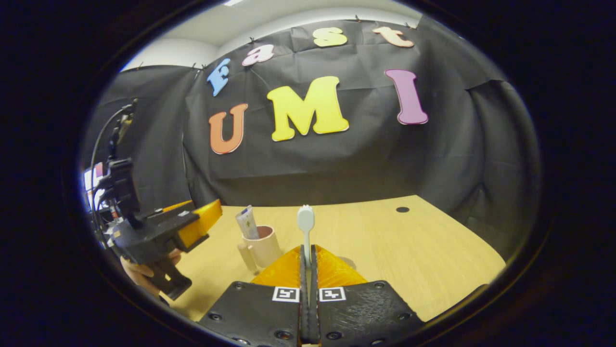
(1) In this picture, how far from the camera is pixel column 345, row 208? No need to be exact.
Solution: 60cm
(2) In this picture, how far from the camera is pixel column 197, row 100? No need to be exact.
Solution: 80cm
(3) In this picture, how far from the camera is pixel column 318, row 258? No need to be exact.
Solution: 12cm
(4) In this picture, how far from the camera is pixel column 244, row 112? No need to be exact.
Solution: 73cm
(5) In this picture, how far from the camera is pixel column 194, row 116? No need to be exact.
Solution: 81cm
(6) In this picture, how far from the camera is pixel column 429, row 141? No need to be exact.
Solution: 49cm
